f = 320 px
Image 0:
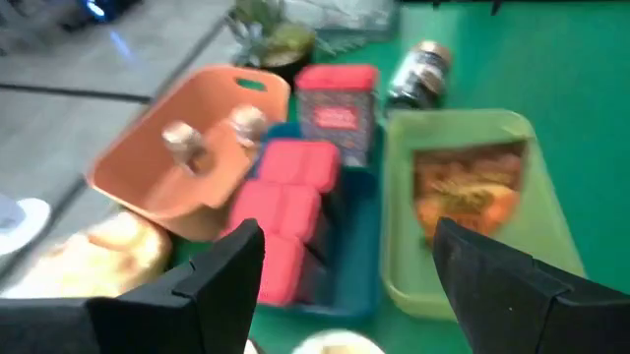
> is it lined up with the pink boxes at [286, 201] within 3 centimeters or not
No.
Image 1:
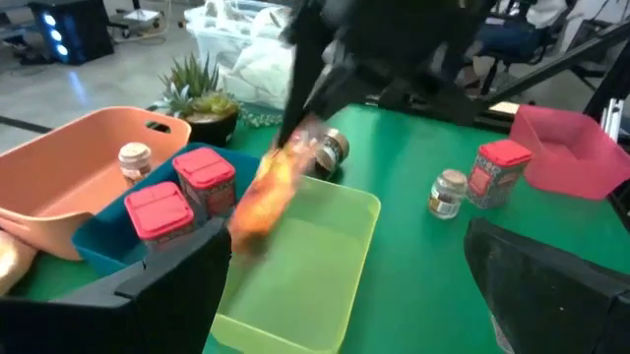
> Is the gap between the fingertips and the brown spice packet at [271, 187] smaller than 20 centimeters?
Yes.
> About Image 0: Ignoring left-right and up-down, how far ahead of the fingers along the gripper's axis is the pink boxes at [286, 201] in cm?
13.5 centimeters.
